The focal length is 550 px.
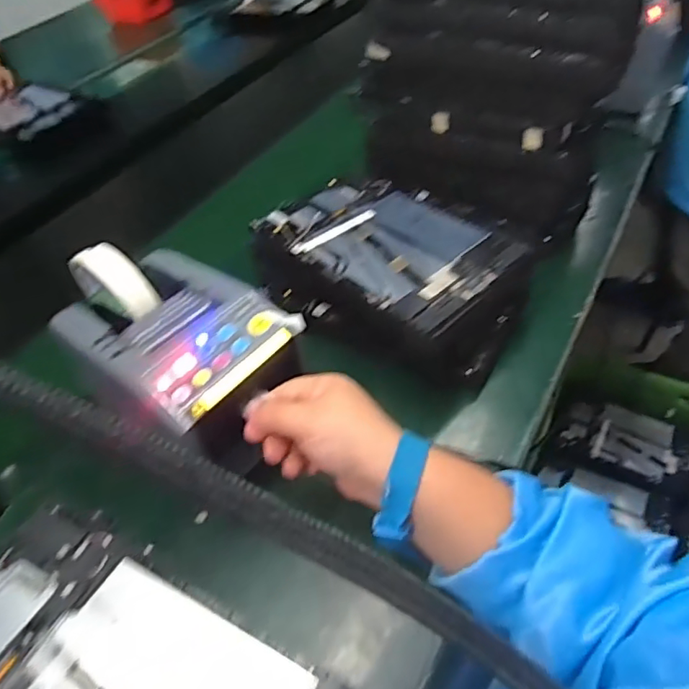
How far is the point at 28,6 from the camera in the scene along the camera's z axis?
4.135 feet

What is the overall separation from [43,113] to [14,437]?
519 millimetres

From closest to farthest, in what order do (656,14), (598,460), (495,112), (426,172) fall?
(495,112) → (426,172) → (656,14) → (598,460)

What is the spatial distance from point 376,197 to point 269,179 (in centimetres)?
28.8

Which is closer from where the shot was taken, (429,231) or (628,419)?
(429,231)

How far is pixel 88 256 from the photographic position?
41.0 cm

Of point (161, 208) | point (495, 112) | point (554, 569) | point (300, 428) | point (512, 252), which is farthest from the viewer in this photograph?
point (161, 208)

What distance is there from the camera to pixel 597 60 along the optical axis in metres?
0.459

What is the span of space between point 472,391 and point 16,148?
80.2 cm

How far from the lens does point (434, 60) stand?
0.520 metres

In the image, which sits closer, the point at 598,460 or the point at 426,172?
the point at 426,172

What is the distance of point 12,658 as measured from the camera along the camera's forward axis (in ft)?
0.925

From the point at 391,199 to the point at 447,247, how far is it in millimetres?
100

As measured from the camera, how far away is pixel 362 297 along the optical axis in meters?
0.457

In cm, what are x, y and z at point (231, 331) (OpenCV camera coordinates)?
(-7.6, -0.9, 37.8)

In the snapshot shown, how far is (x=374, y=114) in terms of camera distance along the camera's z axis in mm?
598

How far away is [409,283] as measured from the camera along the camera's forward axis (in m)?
0.463

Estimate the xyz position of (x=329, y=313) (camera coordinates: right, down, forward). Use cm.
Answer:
(-1.4, -3.0, 52.8)

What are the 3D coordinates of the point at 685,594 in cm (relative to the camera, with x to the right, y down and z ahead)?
(17.4, 12.8, 27.1)

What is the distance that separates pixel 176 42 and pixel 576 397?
1186 mm

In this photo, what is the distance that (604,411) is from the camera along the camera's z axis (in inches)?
41.83

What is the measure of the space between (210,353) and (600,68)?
16.33 inches

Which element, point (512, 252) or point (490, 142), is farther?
point (490, 142)
